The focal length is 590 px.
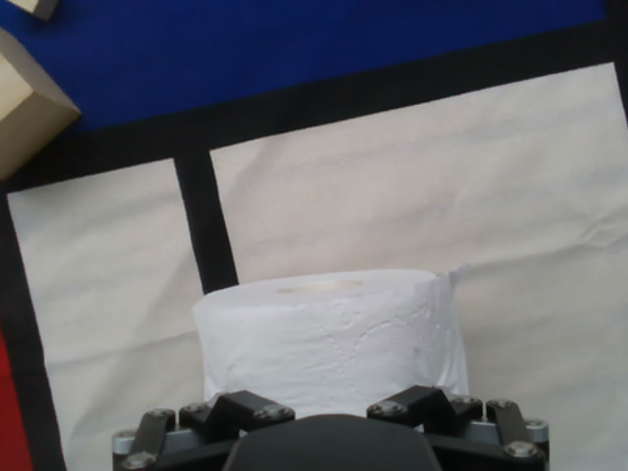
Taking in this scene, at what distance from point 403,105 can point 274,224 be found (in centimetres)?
10.3

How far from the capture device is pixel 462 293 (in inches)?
13.55

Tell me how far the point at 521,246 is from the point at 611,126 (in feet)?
0.291

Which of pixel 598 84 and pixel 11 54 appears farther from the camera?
pixel 598 84

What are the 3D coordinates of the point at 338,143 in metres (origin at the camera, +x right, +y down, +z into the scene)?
(0.014, -0.054, 0.346)

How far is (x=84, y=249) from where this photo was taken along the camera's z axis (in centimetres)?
34.9

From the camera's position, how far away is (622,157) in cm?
34.1

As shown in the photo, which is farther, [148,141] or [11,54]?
[148,141]

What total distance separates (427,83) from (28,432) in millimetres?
306

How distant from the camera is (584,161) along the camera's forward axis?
34.2 centimetres

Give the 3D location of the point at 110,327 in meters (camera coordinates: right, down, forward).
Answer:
(-0.117, 0.053, 0.348)

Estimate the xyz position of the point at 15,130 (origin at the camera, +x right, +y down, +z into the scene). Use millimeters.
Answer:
(-152, -54, 309)

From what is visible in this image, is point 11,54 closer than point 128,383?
Yes

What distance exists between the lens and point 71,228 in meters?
0.349

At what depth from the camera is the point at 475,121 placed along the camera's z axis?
343 millimetres

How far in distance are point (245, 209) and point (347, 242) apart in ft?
0.206

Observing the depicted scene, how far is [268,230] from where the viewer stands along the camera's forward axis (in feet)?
1.137

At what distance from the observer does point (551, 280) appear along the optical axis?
0.343 meters

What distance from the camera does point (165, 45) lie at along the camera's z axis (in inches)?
13.69

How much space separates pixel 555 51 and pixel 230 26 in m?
0.191

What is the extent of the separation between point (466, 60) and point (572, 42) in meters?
0.063
